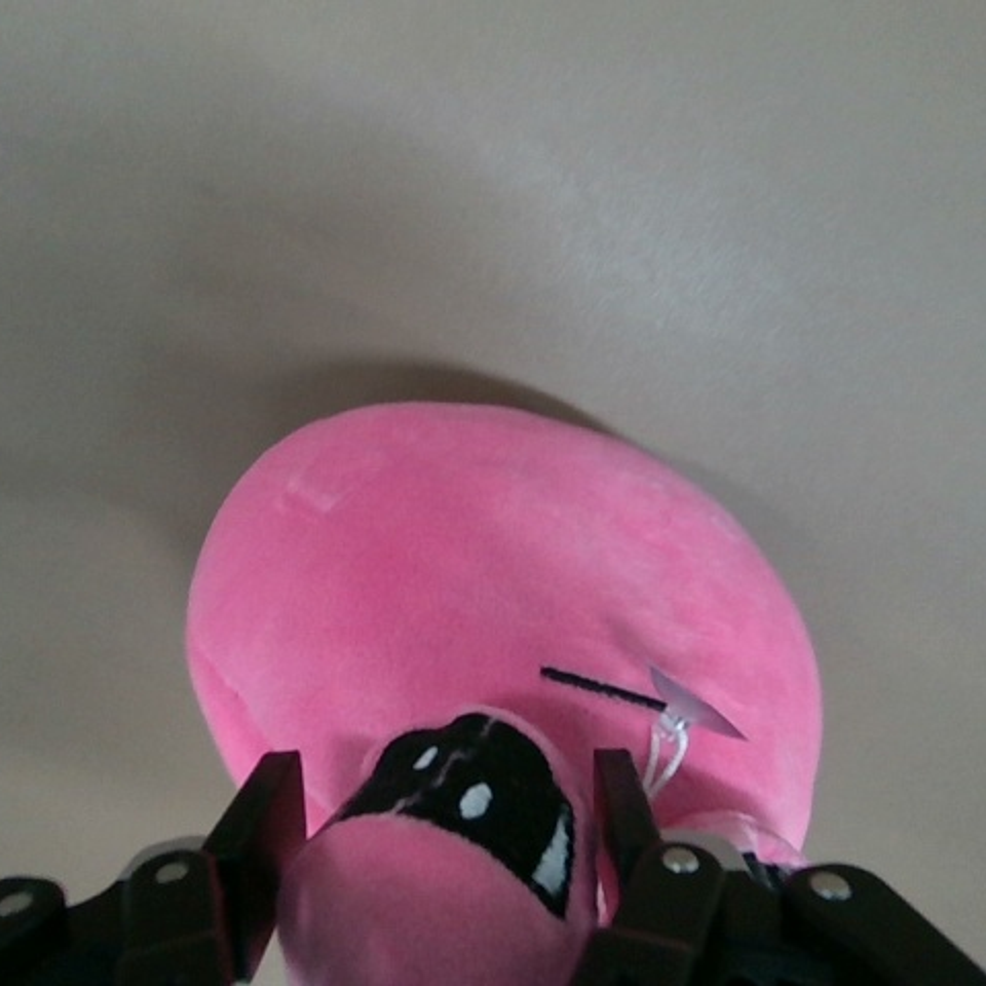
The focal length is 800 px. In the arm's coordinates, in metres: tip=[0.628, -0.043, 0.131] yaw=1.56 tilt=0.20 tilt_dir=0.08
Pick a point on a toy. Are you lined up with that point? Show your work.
Toy: at (496, 578)
Where the gripper would land: (459, 547)
Offset right in the image ≈ 0.012 m
Offset up in the image ≈ 0.028 m, ignoring height (the point only appears below the landing spot because of the viewpoint)
Image right, in the arm's axes = (cos(yaw), sin(yaw)) = (cos(1.56), sin(1.56)) = (0.011, 1.000)
Image up, in the arm's axes = (-sin(yaw), cos(yaw)) = (-1.000, 0.011)
Move = offset right * image right + offset up * image up = 0.012 * (0.011, 1.000) + 0.028 * (-1.000, 0.011) = (-0.028, 0.012) m
Target = tip + move = (0.628, -0.043) + (-0.028, 0.012) = (0.600, -0.031) m
Length of the move = sqrt((-0.028)^2 + 0.012^2) = 0.030 m
Lined up (within 0.02 m)? 0.030 >= 0.02, so no
